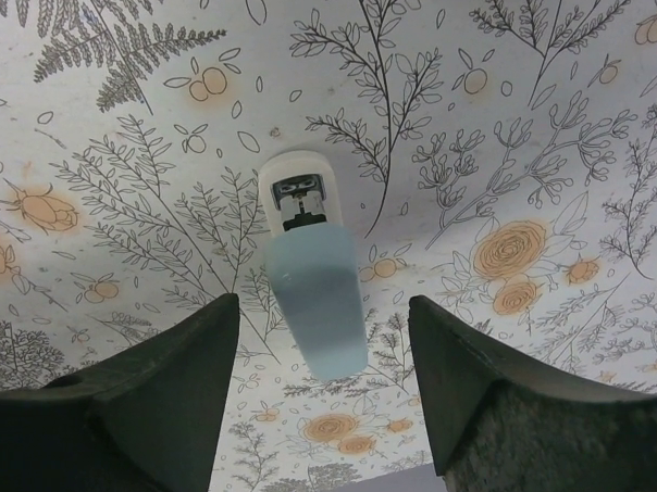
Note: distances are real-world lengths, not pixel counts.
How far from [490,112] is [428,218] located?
53 mm

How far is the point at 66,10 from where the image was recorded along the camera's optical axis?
12.2cm

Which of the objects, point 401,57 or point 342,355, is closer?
point 401,57

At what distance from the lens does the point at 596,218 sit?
0.215 meters

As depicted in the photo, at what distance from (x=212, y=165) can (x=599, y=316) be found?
257 mm

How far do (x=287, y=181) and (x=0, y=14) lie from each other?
99 mm

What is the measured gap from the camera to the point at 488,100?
16.3 cm

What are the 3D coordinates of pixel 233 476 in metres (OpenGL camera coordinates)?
(-0.076, -0.183, -0.334)

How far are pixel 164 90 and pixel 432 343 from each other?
117mm

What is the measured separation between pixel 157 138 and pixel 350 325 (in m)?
0.097

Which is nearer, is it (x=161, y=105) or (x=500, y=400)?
(x=500, y=400)

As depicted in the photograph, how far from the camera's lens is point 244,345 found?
233 millimetres

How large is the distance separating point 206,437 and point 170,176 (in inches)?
3.79

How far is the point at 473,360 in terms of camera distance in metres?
0.085

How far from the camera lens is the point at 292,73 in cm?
14.4

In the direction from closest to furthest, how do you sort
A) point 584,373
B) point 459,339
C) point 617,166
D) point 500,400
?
1. point 500,400
2. point 459,339
3. point 617,166
4. point 584,373

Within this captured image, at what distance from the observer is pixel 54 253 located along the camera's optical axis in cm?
17.4

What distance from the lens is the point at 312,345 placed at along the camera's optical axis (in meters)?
0.163

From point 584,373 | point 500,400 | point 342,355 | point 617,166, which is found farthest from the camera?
point 584,373

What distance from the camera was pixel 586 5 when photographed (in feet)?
0.479

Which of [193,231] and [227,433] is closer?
[193,231]

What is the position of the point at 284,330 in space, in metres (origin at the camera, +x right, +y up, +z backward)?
(-0.024, -0.046, -0.230)

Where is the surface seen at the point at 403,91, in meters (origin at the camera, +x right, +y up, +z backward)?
(0.027, 0.056, -0.155)
